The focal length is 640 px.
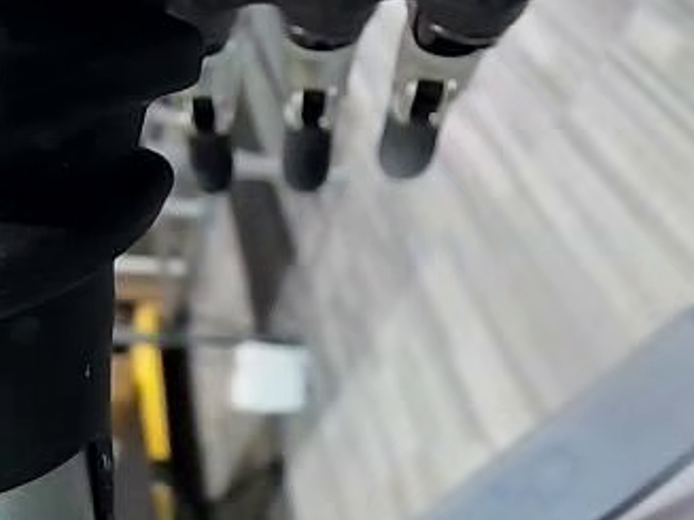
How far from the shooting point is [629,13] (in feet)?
2.535

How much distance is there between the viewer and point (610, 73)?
0.789m

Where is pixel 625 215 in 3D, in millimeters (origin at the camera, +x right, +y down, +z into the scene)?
(290, -48, 763)

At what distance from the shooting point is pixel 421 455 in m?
1.002

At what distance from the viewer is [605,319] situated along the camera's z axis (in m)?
0.776

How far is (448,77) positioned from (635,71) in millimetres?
691

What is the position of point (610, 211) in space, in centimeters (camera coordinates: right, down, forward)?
(28.1, -5.3, 77.9)

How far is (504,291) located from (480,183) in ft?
0.508

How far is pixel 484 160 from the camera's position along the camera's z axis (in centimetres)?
93.9

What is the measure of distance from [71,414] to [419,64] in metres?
0.105

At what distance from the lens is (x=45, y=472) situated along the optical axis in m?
0.075

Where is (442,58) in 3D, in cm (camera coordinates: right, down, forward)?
(1.9, -4.2, 14.1)

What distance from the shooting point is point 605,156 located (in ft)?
2.585

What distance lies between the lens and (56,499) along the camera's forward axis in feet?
0.257

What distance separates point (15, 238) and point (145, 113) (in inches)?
1.02

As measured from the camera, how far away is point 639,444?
13.8 cm

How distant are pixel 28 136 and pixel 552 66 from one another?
0.877 m
